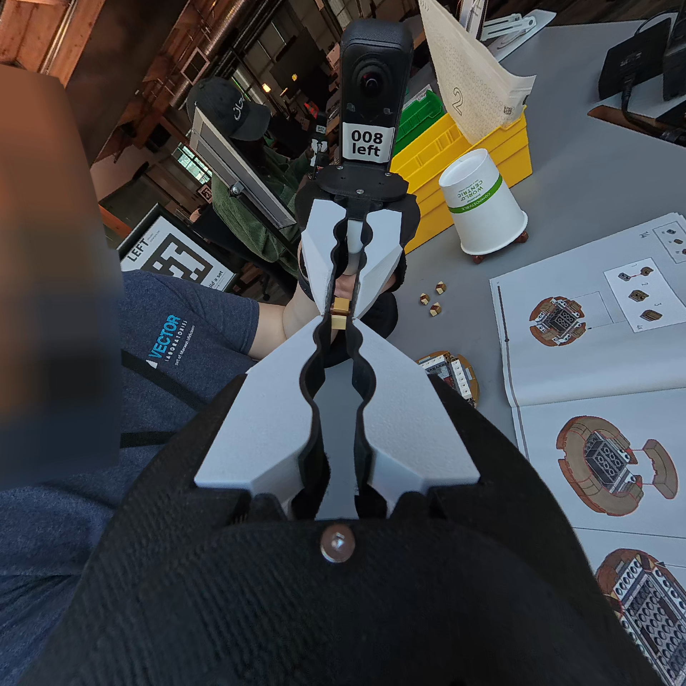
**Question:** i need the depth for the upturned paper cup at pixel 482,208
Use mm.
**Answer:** 366 mm

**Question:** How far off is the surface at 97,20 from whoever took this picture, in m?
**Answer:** 3.54 m

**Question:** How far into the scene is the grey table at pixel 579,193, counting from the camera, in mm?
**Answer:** 385 mm

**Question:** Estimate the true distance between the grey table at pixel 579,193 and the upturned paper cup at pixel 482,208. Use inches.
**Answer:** 6 in

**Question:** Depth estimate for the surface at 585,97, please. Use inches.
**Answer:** 19 in

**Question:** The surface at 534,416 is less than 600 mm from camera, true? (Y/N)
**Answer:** Y

